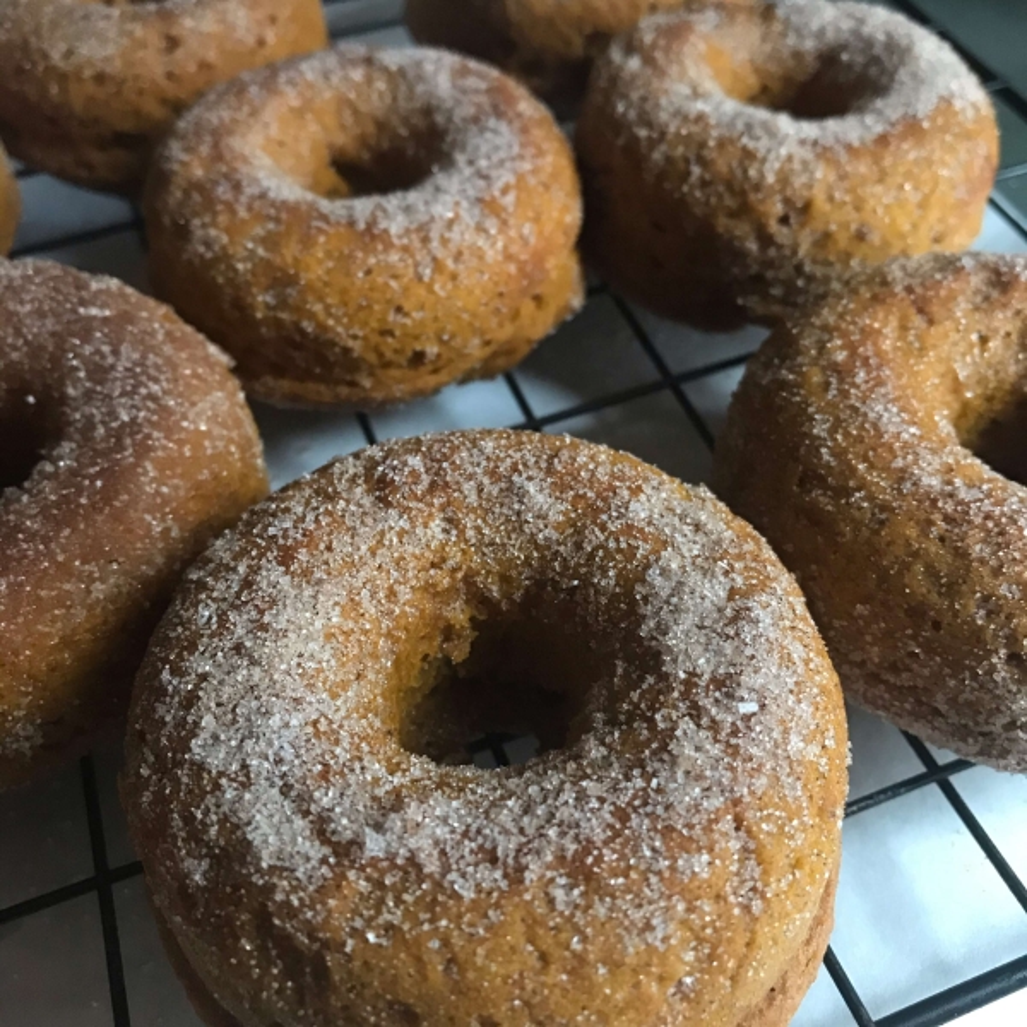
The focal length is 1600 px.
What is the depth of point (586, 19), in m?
0.349
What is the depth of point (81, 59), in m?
0.318
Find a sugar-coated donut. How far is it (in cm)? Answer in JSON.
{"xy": [368, 225], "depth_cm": 28.5}
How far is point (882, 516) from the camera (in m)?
0.252
